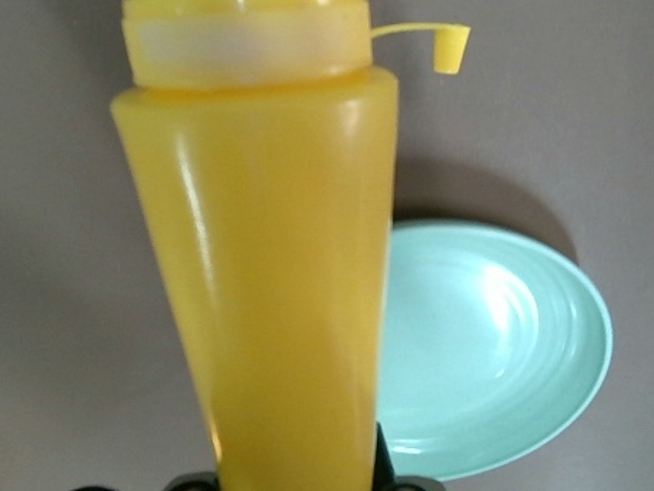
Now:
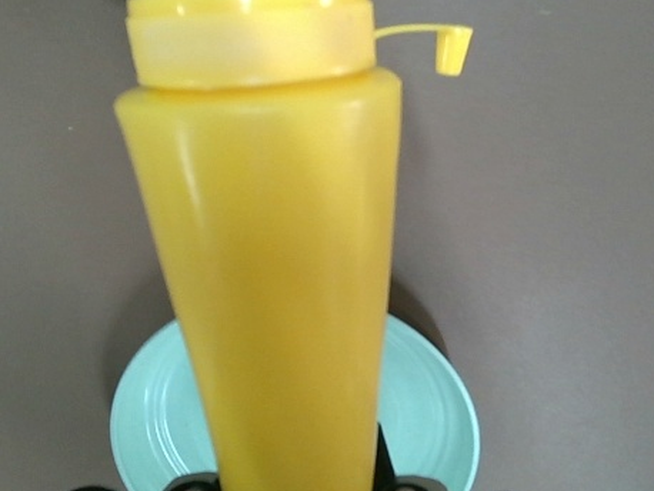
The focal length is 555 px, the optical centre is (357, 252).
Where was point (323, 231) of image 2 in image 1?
moved
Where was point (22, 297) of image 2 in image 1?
[115, 230]
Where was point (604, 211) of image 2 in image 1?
out of view
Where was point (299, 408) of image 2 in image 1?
moved
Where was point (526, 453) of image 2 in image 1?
[627, 366]
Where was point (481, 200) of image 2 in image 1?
out of view
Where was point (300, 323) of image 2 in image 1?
moved
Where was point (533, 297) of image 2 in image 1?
out of view
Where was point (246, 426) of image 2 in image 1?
moved
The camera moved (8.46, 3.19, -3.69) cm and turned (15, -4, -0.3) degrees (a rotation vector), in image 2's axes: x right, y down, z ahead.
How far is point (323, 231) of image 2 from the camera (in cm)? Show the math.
Same point in image 1: it moved, so can't triangulate
Depth ≈ 7.7 cm
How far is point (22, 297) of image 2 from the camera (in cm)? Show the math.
Same point in image 1: (115, 230)
Lens distortion: small
Corrected for the turn = (115, 230) rotated by (-15, 4, 0.3) degrees = (155, 375)
Disparity in x = 155 - 22 = 133 px
Pixels from centre = 155 - 357 = -202 px
Depth = (focal length · move right - pixels from centre · move ahead) / disparity = (555 · 8.46 - (-202) · (-3.69)) / 133 = (4695.3 - 745.38) / 133 = 3949.92 / 133 = 29.7 cm
